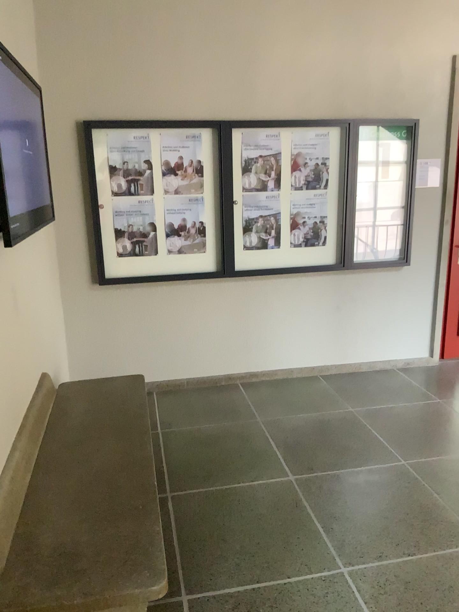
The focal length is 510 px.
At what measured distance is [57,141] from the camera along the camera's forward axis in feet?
11.3

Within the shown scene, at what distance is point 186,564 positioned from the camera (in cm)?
219

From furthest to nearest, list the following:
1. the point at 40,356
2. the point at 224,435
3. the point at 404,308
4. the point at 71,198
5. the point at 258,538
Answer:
the point at 404,308 > the point at 71,198 > the point at 224,435 > the point at 40,356 > the point at 258,538

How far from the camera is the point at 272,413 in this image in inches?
140

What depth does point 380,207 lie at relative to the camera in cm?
404

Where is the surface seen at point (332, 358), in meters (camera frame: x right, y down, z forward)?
(0.87, 0.50, 4.27)

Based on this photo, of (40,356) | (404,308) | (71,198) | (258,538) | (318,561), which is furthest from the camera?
(404,308)

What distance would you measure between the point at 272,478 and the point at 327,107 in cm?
264

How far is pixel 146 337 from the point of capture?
3910 mm

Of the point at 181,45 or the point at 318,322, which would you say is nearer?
the point at 181,45

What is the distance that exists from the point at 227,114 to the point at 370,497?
8.73ft

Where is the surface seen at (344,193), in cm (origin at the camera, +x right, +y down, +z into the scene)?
(88, -81, 390)

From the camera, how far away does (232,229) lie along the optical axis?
3.85 metres

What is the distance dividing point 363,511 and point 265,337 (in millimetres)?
1807

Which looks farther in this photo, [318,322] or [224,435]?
[318,322]

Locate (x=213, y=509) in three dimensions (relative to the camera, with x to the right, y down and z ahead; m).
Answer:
(-0.08, 1.05, 2.55)

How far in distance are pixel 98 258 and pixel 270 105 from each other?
167 centimetres

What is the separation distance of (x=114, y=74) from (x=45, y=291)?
157 centimetres

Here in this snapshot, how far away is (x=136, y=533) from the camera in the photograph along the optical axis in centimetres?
172

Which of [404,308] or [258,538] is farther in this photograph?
[404,308]

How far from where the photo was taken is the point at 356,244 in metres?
4.03

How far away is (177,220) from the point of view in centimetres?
375

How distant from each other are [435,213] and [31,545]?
3704mm
